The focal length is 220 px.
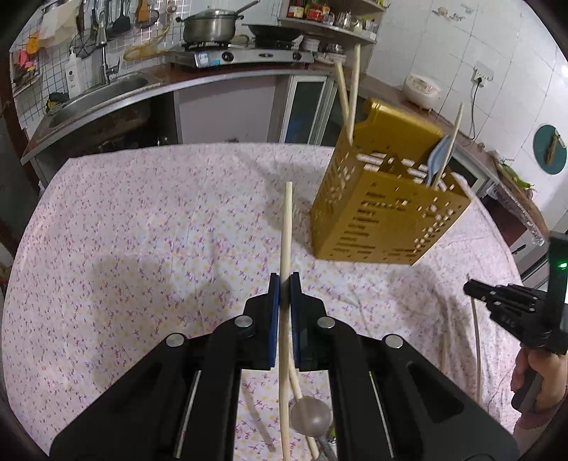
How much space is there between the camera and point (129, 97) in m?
0.478

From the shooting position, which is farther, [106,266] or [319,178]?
[319,178]

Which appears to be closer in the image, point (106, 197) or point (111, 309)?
point (111, 309)

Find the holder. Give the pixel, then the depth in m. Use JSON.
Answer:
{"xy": [383, 216], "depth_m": 0.192}

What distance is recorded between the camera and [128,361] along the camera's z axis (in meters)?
0.136

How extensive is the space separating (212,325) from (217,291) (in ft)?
0.116

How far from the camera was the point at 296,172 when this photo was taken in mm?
334

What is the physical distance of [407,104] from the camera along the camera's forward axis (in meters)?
0.952

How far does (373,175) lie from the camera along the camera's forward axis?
155 mm

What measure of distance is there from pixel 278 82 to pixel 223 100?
1.101 ft

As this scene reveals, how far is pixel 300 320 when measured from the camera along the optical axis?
82mm

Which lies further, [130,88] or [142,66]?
[142,66]

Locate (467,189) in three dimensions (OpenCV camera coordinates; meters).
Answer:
(0.527, -0.106, 0.461)

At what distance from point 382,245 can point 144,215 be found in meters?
0.288

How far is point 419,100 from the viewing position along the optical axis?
944 mm

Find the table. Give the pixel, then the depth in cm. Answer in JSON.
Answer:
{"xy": [141, 220], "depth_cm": 23.1}

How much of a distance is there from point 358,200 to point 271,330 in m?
0.135

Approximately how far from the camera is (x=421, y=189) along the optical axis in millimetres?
163

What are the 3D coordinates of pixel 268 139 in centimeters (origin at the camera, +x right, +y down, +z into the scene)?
(-9.1, -52.5, 125.7)
